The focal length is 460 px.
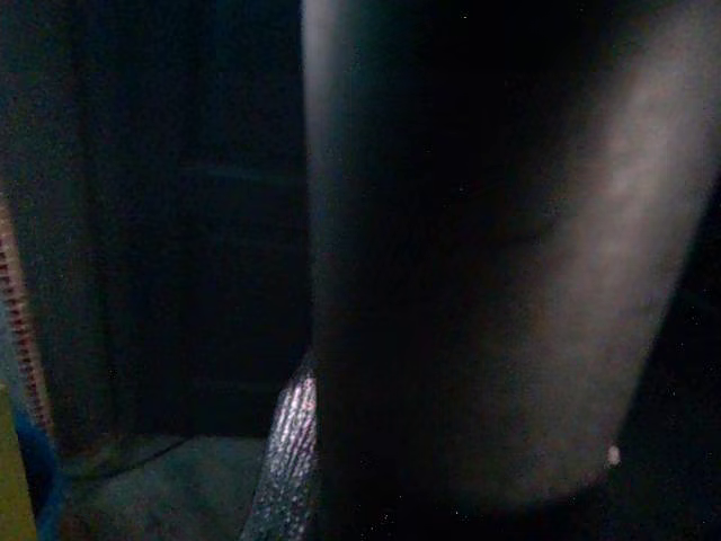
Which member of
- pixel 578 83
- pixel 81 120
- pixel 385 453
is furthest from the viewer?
pixel 81 120

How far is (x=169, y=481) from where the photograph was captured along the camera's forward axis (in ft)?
2.463

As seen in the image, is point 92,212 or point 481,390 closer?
point 481,390

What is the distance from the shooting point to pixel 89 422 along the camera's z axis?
0.762 m

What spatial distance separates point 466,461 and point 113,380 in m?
0.817

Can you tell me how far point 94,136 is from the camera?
525 millimetres

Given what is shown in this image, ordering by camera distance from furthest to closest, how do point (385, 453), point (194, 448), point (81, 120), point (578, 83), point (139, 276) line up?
point (194, 448), point (139, 276), point (81, 120), point (385, 453), point (578, 83)

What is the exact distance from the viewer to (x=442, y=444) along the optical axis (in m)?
0.062

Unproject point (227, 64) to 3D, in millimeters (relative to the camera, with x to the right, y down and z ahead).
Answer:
(-147, -220, 502)

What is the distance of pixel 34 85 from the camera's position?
0.484 m

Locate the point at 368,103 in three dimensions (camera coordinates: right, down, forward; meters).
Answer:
(0.001, -0.017, 0.048)

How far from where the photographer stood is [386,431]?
0.065 meters

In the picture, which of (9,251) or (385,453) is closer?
(385,453)

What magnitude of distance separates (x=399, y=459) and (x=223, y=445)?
2.822ft

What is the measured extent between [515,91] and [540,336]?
28 millimetres

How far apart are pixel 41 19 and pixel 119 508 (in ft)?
2.205

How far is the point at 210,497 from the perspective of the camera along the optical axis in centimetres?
74.6

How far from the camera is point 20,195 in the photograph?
537mm

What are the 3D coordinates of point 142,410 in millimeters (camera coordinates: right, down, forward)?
(-380, 257, 792)

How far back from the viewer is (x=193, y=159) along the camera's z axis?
556 mm

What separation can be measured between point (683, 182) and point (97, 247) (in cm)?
67.5

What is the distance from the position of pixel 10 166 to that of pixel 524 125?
640mm

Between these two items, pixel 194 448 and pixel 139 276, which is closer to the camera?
pixel 139 276
